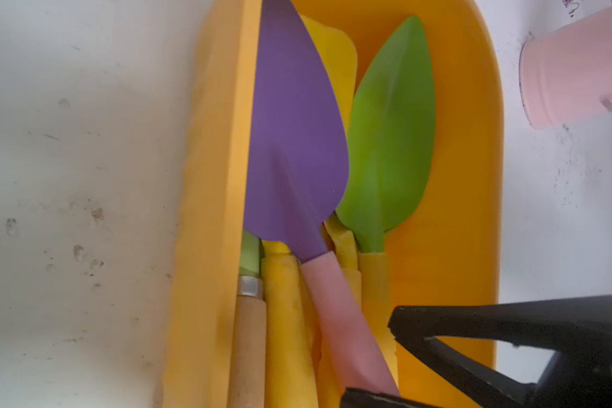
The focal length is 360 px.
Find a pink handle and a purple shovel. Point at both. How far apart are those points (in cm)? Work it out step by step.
Pink handle: at (360, 368), depth ≈ 15.4 cm
Purple shovel: at (296, 181), depth ≈ 16.1 cm
Gap across the image ≈ 8.1 cm
Depth gap = 16.1 - 15.4 = 0.7 cm
Straight-line distance = √(gap across the image² + depth gap²) = √(8.1² + 0.7²) = 8.1 cm
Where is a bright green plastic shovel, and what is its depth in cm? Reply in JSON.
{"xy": [392, 103], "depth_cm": 18.9}
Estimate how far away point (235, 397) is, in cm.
14.3
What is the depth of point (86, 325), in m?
0.134
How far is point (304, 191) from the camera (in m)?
0.164
